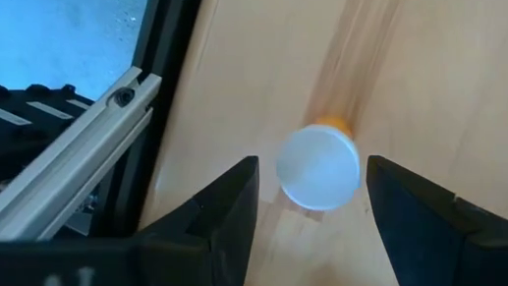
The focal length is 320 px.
> If the robot collected items in top-down order as shown in the photo, which of the white cap near (317,165) or the black frame rail near (172,46) would be collected later? Return JSON.
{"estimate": "the white cap"}
> If you widened the canvas to add room next to the white cap near (317,165) on the side away from the black frame rail near (172,46), which edge would you extend, left or right? Return JSON.
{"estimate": "right"}
> In a mirrored copy of the camera image, which side of the white cap near (317,165) would the black frame rail near (172,46) appear on: left or right? Return JSON.
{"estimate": "right"}
